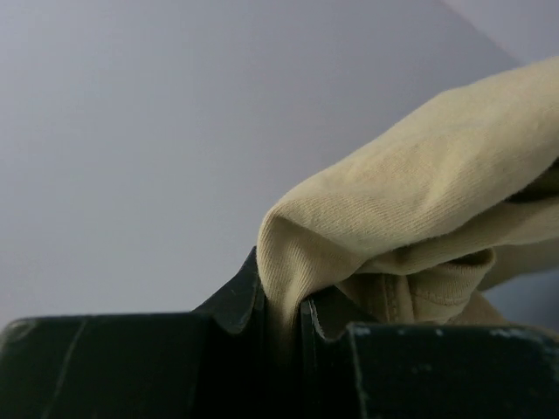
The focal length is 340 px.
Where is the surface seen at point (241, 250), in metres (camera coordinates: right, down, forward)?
(-0.045, 0.036, 0.342)

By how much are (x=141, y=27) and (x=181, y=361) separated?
325mm

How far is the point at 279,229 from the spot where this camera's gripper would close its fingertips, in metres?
0.06

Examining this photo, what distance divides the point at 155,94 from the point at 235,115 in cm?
7.4

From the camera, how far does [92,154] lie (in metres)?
0.33

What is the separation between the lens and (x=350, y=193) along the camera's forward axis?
0.09 metres

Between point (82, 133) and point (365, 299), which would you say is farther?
point (82, 133)

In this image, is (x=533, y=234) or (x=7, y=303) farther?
(x=7, y=303)

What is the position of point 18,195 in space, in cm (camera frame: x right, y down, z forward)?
(-27.9, -2.0, 35.4)

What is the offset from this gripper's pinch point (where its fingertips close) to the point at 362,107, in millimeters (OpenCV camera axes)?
(64, -106, 132)

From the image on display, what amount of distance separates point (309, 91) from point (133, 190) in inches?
7.61

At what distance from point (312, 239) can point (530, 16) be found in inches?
10.42

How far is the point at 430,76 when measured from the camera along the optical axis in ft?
0.87

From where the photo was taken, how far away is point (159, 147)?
317mm

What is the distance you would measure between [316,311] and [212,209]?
264mm

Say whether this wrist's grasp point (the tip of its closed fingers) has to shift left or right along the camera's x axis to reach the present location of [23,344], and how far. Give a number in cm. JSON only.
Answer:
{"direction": "left", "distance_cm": 2.4}

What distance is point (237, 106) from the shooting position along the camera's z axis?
295 millimetres

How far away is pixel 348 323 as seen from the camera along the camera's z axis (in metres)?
0.03

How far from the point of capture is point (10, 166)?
0.34m

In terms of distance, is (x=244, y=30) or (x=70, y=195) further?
(x=70, y=195)

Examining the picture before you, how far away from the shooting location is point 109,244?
0.36 metres

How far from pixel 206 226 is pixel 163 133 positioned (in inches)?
3.75

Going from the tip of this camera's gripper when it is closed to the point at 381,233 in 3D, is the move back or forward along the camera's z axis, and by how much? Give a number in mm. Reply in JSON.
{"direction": "back", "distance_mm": 61}

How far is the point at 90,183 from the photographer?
33.7cm

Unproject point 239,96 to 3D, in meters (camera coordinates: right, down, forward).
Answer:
(-0.040, -0.101, 0.292)

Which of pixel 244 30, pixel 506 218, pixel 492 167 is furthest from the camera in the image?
pixel 244 30

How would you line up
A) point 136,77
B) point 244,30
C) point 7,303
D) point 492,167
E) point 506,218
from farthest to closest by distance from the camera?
point 7,303, point 136,77, point 244,30, point 506,218, point 492,167
